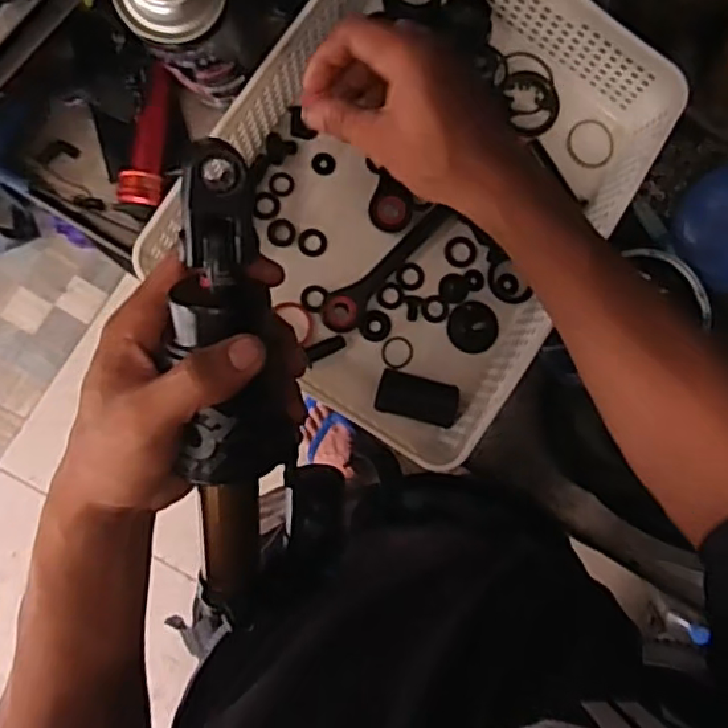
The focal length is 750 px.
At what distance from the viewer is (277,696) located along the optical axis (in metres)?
0.33

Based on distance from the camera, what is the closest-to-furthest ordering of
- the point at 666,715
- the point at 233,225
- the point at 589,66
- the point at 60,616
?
the point at 666,715 < the point at 233,225 < the point at 60,616 < the point at 589,66

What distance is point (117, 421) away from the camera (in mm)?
339

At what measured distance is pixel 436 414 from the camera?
0.54 metres

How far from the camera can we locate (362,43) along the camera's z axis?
412mm

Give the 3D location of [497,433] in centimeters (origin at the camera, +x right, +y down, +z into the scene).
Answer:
(10.8, 5.6, 59.4)

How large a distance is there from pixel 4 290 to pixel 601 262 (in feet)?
4.33

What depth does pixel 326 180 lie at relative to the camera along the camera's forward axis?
0.56m

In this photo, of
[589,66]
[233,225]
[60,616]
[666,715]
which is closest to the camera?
[666,715]

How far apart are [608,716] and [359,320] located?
1.113 ft

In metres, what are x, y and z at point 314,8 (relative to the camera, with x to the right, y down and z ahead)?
(-0.031, -0.230, 0.489)

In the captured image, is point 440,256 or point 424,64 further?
point 440,256

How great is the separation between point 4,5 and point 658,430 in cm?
46.9

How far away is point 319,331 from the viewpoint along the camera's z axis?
552 millimetres

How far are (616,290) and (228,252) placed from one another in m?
0.20

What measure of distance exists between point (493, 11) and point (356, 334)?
0.26 meters

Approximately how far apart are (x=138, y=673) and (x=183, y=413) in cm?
18.1

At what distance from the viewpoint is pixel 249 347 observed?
33.7cm

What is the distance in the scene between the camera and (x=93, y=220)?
58.3 centimetres

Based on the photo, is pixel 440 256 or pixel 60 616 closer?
pixel 60 616

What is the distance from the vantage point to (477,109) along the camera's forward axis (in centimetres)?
40.6

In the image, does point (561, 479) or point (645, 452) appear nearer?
point (645, 452)

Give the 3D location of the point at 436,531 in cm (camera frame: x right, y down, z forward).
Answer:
(4.9, 11.2, 49.9)
